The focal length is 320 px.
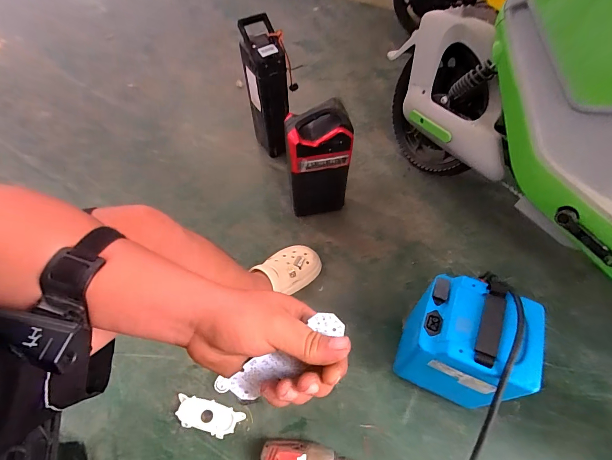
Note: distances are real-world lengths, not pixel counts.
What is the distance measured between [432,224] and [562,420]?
0.522 m

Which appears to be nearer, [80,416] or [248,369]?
[248,369]

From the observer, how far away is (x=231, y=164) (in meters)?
1.130

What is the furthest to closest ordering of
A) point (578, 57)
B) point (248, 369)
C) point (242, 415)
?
point (578, 57), point (242, 415), point (248, 369)

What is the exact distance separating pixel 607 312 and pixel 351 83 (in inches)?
48.94

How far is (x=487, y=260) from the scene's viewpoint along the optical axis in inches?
34.57

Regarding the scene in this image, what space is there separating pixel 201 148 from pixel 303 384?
3.677 ft

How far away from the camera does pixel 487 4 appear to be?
1.422 metres

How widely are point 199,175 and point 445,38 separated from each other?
825 mm

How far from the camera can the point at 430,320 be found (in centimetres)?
56.0

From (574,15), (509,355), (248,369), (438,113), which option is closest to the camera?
(248,369)

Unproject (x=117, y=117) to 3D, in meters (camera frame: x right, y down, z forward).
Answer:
(-0.761, -0.454, 1.291)

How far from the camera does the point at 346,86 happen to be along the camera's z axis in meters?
1.494

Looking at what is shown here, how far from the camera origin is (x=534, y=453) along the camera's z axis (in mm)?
649

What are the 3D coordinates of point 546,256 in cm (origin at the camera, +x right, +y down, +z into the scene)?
(66.3, 7.3, 88.3)

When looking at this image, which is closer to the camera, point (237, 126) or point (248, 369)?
point (248, 369)

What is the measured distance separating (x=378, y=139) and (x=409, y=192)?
0.278 metres

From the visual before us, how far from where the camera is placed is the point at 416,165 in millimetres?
1056

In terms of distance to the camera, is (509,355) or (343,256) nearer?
(509,355)

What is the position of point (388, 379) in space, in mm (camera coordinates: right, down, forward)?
(187, 338, 724)

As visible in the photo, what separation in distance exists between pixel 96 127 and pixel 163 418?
1.108 m

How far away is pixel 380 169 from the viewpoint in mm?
1092

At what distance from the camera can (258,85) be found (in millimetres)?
958
